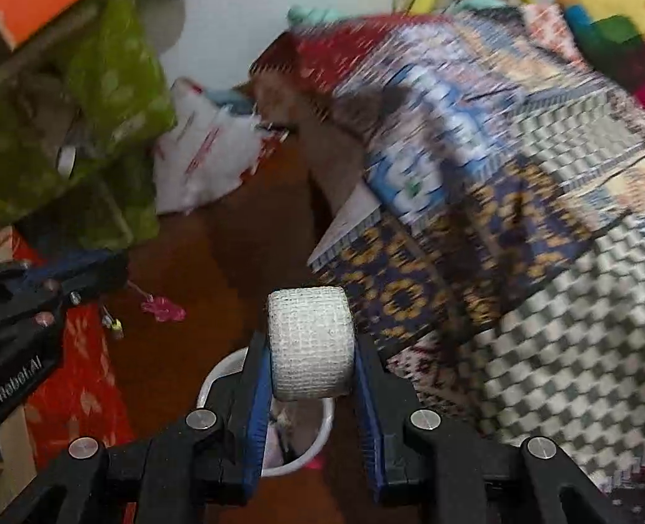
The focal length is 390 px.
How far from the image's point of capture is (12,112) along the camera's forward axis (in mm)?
408

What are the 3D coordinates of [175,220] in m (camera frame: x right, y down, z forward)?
(-0.367, -0.104, 0.913)

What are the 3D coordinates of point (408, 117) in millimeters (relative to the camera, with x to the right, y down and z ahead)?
(79, -130, 327)

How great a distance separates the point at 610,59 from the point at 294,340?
0.794 m

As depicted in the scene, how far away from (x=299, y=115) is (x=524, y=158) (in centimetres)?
31.2

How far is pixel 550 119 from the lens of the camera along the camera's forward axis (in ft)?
1.164

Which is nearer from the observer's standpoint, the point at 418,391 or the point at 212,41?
the point at 418,391

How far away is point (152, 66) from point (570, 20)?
2.648 ft

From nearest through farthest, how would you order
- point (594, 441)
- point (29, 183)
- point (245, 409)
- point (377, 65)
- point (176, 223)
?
point (245, 409) → point (594, 441) → point (377, 65) → point (29, 183) → point (176, 223)

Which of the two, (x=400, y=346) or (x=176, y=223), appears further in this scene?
(x=176, y=223)

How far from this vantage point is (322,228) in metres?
0.825

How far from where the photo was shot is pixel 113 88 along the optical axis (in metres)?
0.485

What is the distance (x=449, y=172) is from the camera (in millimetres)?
323

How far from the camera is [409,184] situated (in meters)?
0.342

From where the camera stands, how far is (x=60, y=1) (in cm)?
29.5

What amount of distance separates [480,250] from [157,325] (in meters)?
0.679

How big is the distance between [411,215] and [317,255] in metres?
0.104

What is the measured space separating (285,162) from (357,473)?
2.503 ft

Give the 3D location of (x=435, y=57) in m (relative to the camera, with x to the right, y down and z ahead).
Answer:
(0.121, -0.212, 0.350)

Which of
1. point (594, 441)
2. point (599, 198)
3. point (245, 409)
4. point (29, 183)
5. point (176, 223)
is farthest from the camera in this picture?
point (176, 223)

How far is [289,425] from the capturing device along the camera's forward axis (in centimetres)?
62.8

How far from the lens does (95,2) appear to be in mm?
368

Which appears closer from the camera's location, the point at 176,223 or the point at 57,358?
the point at 57,358
